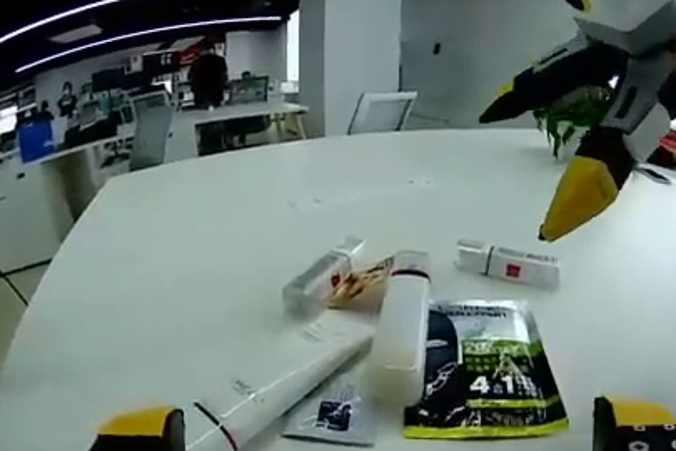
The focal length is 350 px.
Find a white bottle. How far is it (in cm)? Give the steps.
Location: (396, 336)
Edge pixels: (377, 326), (426, 330)
Apparent size = √((426 - 377)² + (330 - 326)²) = 49 px
Physical size ≈ 3.5 cm
Depth = focal length · physical size / apparent size = 350 · 3.5 / 49 = 25.0 cm
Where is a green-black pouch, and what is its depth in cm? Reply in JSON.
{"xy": [489, 369], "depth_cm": 25.4}
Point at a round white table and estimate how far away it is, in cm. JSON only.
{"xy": [177, 229], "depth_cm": 49.0}
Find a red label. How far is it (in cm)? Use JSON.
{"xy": [506, 264], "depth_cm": 37.3}
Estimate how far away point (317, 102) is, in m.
2.725
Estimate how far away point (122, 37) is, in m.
3.560
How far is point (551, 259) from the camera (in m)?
0.363
